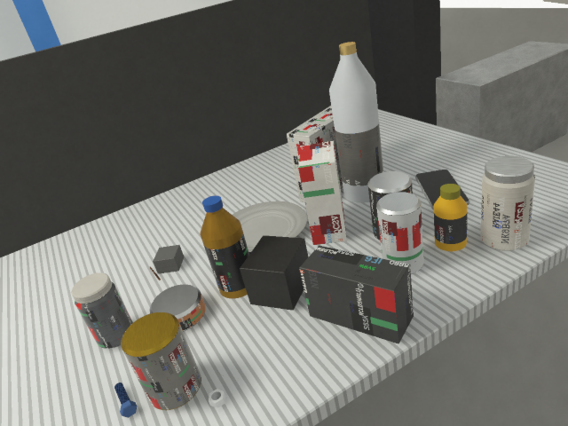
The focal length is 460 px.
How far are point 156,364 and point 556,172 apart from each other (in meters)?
0.825

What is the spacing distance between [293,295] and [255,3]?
767 millimetres

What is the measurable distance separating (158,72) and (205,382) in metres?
0.740

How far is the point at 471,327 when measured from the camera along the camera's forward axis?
138.6 cm

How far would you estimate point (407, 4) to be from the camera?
2.103m

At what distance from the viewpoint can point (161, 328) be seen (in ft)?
1.879

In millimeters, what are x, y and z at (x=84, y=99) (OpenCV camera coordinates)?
(-443, -251, 1018)

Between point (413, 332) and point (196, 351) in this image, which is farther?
point (196, 351)

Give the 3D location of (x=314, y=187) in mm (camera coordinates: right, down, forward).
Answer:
(53, -44, 793)

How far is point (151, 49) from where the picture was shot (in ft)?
3.435

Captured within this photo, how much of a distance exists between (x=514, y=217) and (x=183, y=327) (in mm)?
537

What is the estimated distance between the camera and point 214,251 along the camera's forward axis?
72.2 cm

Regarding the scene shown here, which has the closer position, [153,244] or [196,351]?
[196,351]

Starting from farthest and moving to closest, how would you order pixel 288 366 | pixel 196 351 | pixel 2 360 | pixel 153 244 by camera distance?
pixel 153 244, pixel 2 360, pixel 196 351, pixel 288 366

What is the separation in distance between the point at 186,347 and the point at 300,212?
16.53 inches

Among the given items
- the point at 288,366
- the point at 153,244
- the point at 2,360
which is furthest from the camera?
the point at 153,244

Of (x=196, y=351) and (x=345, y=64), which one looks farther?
(x=345, y=64)

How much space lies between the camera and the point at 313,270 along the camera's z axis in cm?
63.9

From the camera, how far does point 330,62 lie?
128.9 centimetres

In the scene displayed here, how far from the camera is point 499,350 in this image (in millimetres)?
1299

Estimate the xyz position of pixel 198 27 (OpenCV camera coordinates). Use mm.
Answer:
(-202, -436, 1080)

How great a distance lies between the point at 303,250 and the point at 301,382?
21.5 cm

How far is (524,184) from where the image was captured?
2.214ft
